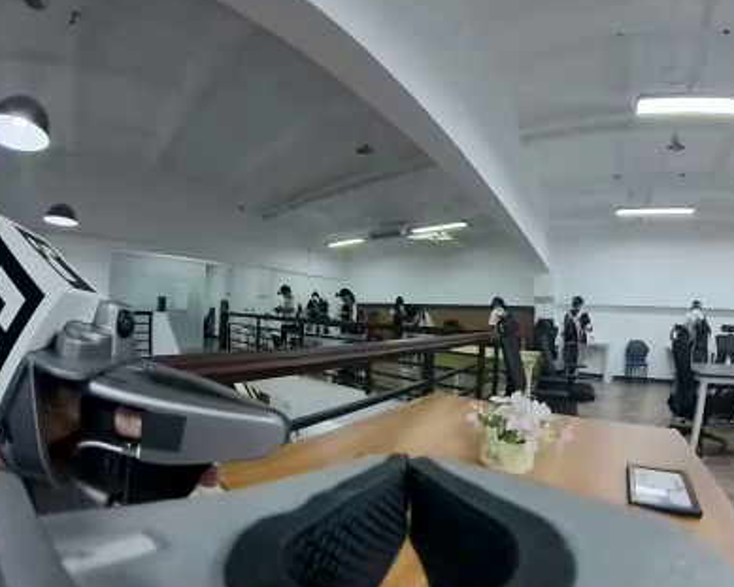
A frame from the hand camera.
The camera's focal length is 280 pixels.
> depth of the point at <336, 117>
3402 mm
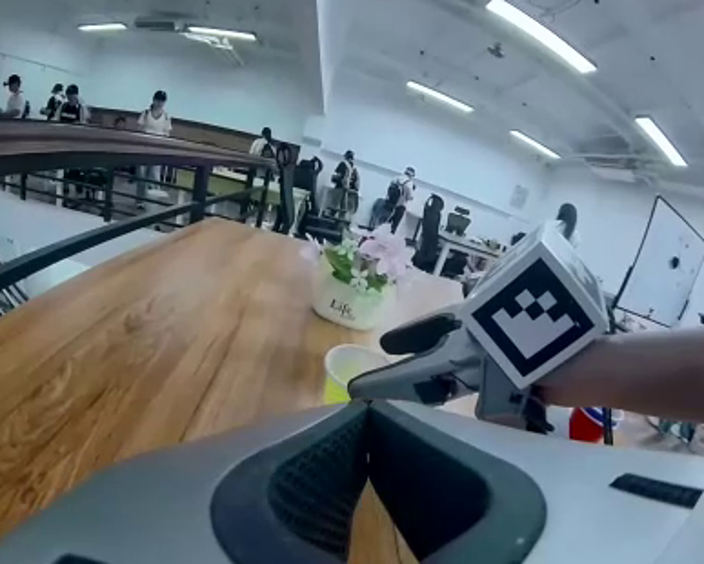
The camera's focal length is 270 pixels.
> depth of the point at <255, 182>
2330 mm
